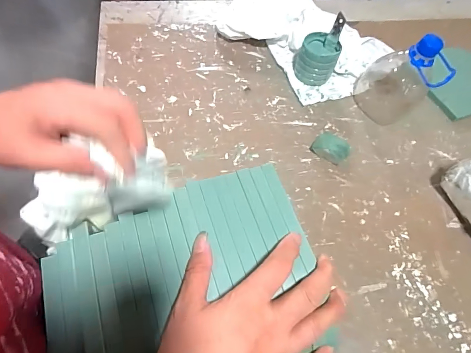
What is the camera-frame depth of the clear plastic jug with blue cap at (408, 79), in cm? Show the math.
Edge pixels: (358, 107), (443, 42)
Real span across the line of sight ≈ 17.1 cm
Span in the image = √((443 − 358)² + (107 − 42)²) = 107 px
Focal length ≈ 320 px
Depth = focal length × real span / span in the image = 320 × 17.1 / 107 = 51.1 cm
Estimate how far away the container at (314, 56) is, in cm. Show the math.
Edge pixels: (328, 34), (302, 83)
Real span across the line of sight ≈ 9.6 cm
Span in the image = √((328 − 302)² + (83 − 34)²) = 55 px
Depth = focal length × real span / span in the image = 320 × 9.6 / 55 = 55.9 cm
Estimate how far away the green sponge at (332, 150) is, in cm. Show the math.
Edge pixels: (315, 137), (349, 155)
Real span across the line of sight ≈ 5.8 cm
Span in the image = √((349 − 315)² + (155 − 137)²) = 38 px
Depth = focal length × real span / span in the image = 320 × 5.8 / 38 = 48.8 cm
